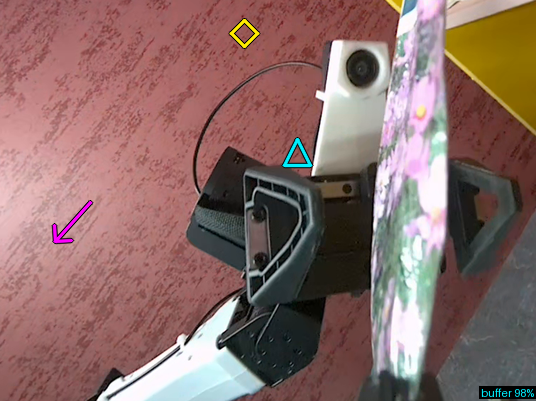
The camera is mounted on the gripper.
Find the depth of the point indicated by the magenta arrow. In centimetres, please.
81.7 centimeters
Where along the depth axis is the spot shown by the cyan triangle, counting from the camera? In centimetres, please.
81.3 centimeters
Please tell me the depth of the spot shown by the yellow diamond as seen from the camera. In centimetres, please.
78.5 centimeters
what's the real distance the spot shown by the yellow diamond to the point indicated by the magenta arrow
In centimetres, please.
39.8 centimeters
